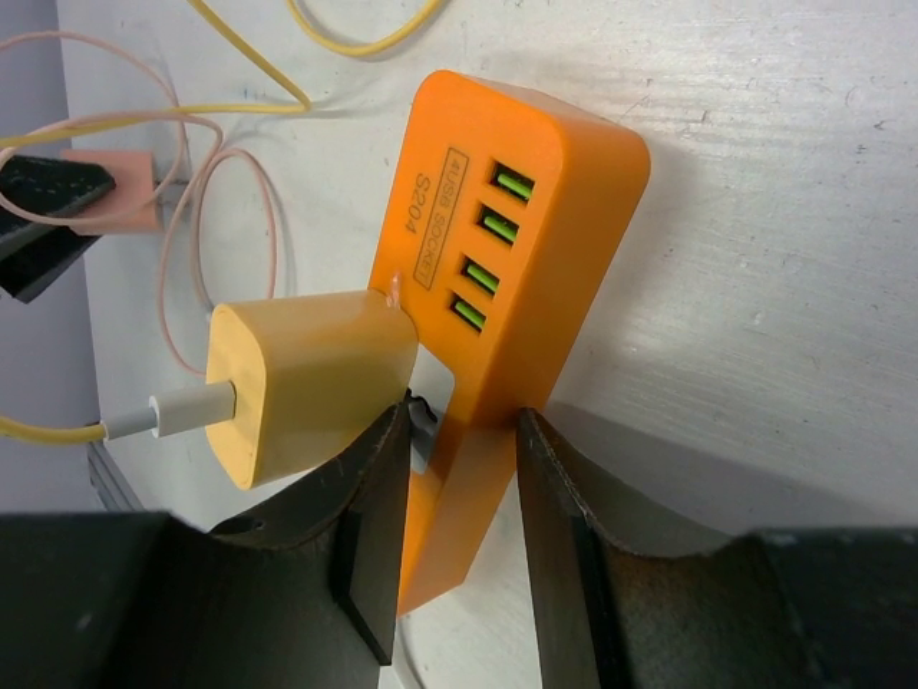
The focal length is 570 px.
- If objects are stored in an array ordered by image column, with index 0 at the left, which gets index 0: the orange plastic socket strip near (531, 259) or the yellow block-shaped plastic plug near (309, 379)?
- The yellow block-shaped plastic plug.
- In pixel coordinates, is x of the yellow block-shaped plastic plug near (309, 379) minus x of the orange plastic socket strip near (531, 259) positive or negative?
- Negative.
